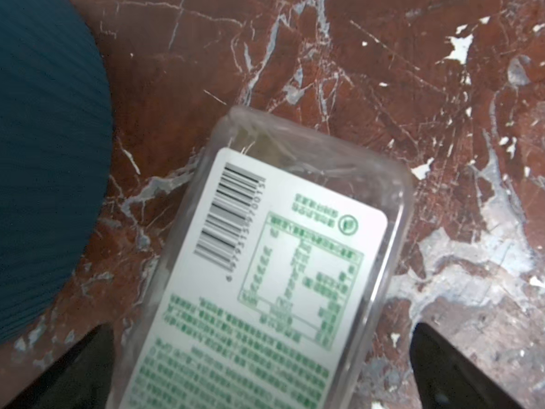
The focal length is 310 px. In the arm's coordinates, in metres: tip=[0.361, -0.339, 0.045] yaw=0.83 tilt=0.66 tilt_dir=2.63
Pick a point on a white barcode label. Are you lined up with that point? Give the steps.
White barcode label: pixel (217, 247)
Going straight down, the gripper lands at: (258, 346)
Gap right in the picture ≈ -0.010 m
Gap up in the picture ≈ 0.027 m
Picture right, in the arm's axes = (cos(yaw), sin(yaw)) = (cos(0.83), sin(0.83)) = (0.675, 0.738)
Picture up, in the arm's axes = (-sin(yaw), cos(yaw)) = (-0.738, 0.675)
Move = gap right × picture right + gap up × picture up = -0.010 × (0.675, 0.738) + 0.027 × (-0.738, 0.675) = (-0.027, 0.011) m
New position = tip + move = (0.361, -0.339) + (-0.027, 0.011) = (0.334, -0.328) m
Length of the move = √((-0.027)² + 0.011²) = 0.029 m
Lined up (within 0.02 m)? 0.029 ≥ 0.02, so no
